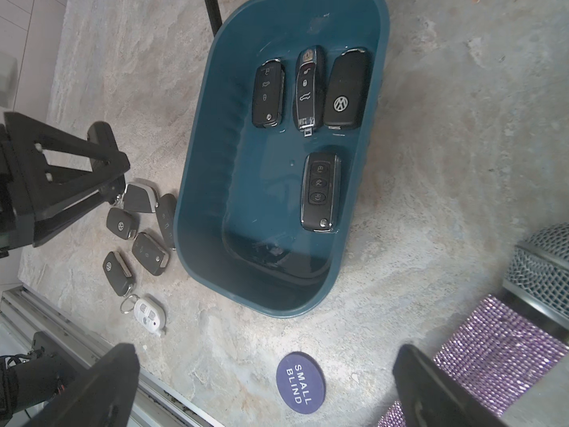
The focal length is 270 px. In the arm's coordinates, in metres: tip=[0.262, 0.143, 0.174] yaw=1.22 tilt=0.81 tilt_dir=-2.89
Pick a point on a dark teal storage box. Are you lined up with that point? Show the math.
Dark teal storage box: at (246, 248)
Where the gripper would land if lowered straight down: (362, 293)
Offset right in the image ≈ -0.118 m
Offset up in the image ≈ 0.035 m
Image right, in the arm's axes = (cos(yaw), sin(yaw)) = (cos(1.22), sin(1.22)) = (0.344, 0.939)
Image up, in the arm's axes = (-sin(yaw), cos(yaw)) = (-0.939, 0.344)
Move = offset right × image right + offset up × image up = -0.118 × (0.344, 0.939) + 0.035 × (-0.939, 0.344) = (-0.073, -0.099) m
New position = tip + move = (0.262, 0.143) + (-0.073, -0.099) = (0.189, 0.044) m
Distance to move = √((-0.073)² + (-0.099)²) = 0.123 m
Lined up (within 0.02 m)? 0.123 ≥ 0.02, so no
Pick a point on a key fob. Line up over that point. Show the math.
Key fob: at (350, 75)
Where the gripper would land if lowered straight down: (362, 293)
Offset right in the image ≈ 0.004 m
Offset up in the image ≈ 0.177 m
Image right, in the arm's axes = (cos(yaw), sin(yaw)) = (cos(1.22), sin(1.22)) = (0.344, 0.939)
Image up, in the arm's axes = (-sin(yaw), cos(yaw)) = (-0.939, 0.344)
Move = offset right × image right + offset up × image up = 0.004 × (0.344, 0.939) + 0.177 × (-0.939, 0.344) = (-0.165, 0.065) m
New position = tip + move = (0.262, 0.143) + (-0.165, 0.065) = (0.097, 0.208) m
Distance to move = √((-0.165)² + 0.065²) = 0.177 m
Lined up to begin with (within 0.02 m)? 0.177 ≥ 0.02, so no
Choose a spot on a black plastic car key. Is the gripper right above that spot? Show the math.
Black plastic car key: at (270, 74)
Where the gripper would land if lowered straight down: (362, 293)
Offset right in the image ≈ -0.076 m
Offset up in the image ≈ 0.205 m
Image right, in the arm's axes = (cos(yaw), sin(yaw)) = (cos(1.22), sin(1.22)) = (0.344, 0.939)
Image up, in the arm's axes = (-sin(yaw), cos(yaw)) = (-0.939, 0.344)
Move = offset right × image right + offset up × image up = -0.076 × (0.344, 0.939) + 0.205 × (-0.939, 0.344) = (-0.219, -0.001) m
New position = tip + move = (0.262, 0.143) + (-0.219, -0.001) = (0.043, 0.142) m
Distance to move = √((-0.219)² + (-0.001)²) = 0.219 m
Lined up (within 0.02 m)? 0.219 ≥ 0.02, so no
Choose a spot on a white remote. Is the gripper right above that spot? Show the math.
White remote: at (148, 313)
Where the gripper would land if lowered straight down: (362, 293)
Offset right in the image ≈ -0.276 m
Offset up in the image ≈ -0.044 m
Image right, in the arm's axes = (cos(yaw), sin(yaw)) = (cos(1.22), sin(1.22)) = (0.344, 0.939)
Image up, in the arm's axes = (-sin(yaw), cos(yaw)) = (-0.939, 0.344)
Move = offset right × image right + offset up × image up = -0.276 × (0.344, 0.939) + (-0.044) × (-0.939, 0.344) = (-0.054, -0.274) m
New position = tip + move = (0.262, 0.143) + (-0.054, -0.274) = (0.208, -0.131) m
Distance to move = √((-0.054)² + (-0.274)²) = 0.279 m
Lined up (within 0.02 m)? 0.279 ≥ 0.02, so no
